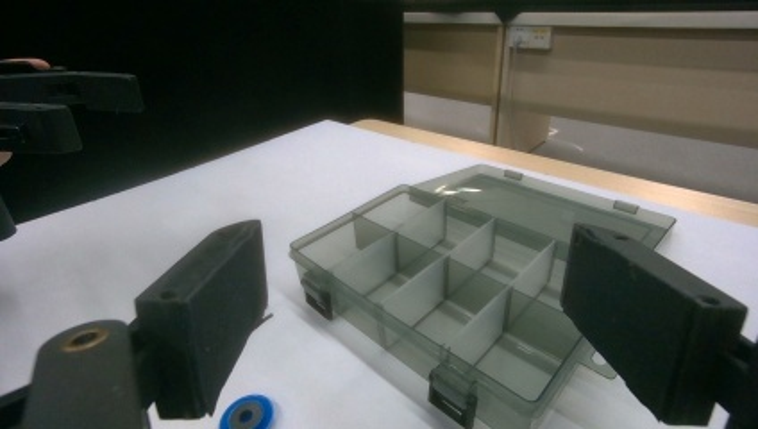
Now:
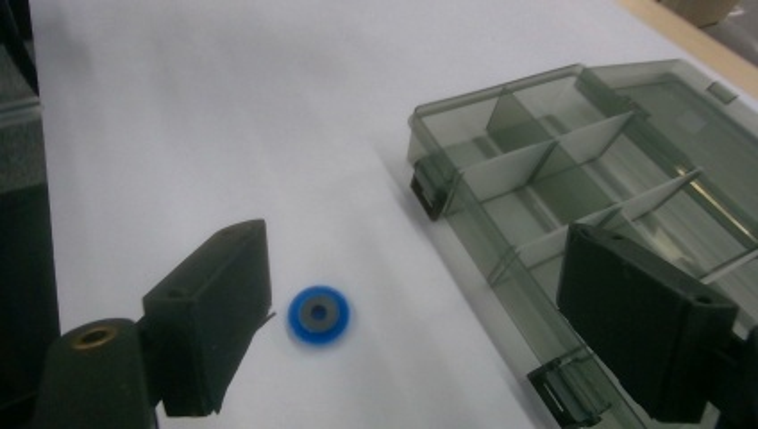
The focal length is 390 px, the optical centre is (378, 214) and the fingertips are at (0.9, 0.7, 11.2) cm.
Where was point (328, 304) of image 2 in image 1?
[254, 407]
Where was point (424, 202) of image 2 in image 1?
[319, 309]
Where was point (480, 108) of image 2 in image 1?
[342, 232]
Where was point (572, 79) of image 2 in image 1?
[405, 195]
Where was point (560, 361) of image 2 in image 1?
[435, 369]
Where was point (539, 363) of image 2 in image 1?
[428, 383]
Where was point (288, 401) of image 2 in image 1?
out of view
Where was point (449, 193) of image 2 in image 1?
[331, 292]
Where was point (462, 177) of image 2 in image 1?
[333, 275]
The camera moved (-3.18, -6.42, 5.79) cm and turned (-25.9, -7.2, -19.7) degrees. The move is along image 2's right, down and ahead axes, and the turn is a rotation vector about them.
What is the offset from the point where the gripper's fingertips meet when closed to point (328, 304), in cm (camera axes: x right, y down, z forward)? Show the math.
In image 1: (254, 407)
Lens distortion: small
With the camera's turn undone = (254, 407) rotated by (25.9, 7.2, 19.7) degrees = (292, 179)
Disparity in y = 179 − 304 = -125 px
Pixels from centre = 179 − 214 = -35 px
Depth = (focal length × move down − pixels from centre × move ahead) / disparity = (390 × (-6.42) − (-35) × 5.79) / (-125) = (-2503.8 − (-202.65)) / (-125) = -2301.15 / (-125) = 18.4 cm
Right of the camera = (x − centre x) × depth / focal length = (328 − 378) × 18.4 / 390 = -2.4 cm
Down from the camera = (y − centre y) × depth / focal length = (304 − 214) × 18.4 / 390 = 4.2 cm
Offset = (right, down, depth) − fingertips = (-2.4, 4.2, 18.4) − (0.9, 0.7, 11.2) = (-3.3, 3.5, 7.2) cm
If I closed now, would that point be between the fingertips? no
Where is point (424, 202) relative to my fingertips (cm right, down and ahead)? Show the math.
In image 1: (319, 309)
Lens distortion: small
With the camera's turn undone = (319, 309) rotated by (25.9, 7.2, 19.7) degrees = (370, 116)
Disparity in y = 116 − 202 = -86 px
Pixels from centre = 116 − 214 = -98 px
Depth = (focal length × move down − pixels from centre × move ahead) / disparity = (390 × (-6.42) − (-98) × 5.79) / (-86) = (-2503.8 − (-567.42)) / (-86) = -1936.38 / (-86) = 22.5 cm
Right of the camera = (x − centre x) × depth / focal length = (424 − 378) × 22.5 / 390 = 2.7 cm
Down from the camera = (y − centre y) × depth / focal length = (202 − 214) × 22.5 / 390 = -0.7 cm
Offset = (right, down, depth) − fingertips = (2.7, -0.7, 22.5) − (0.9, 0.7, 11.2) = (1.8, -1.4, 11.3) cm
If I closed now, would that point be between the fingertips? no
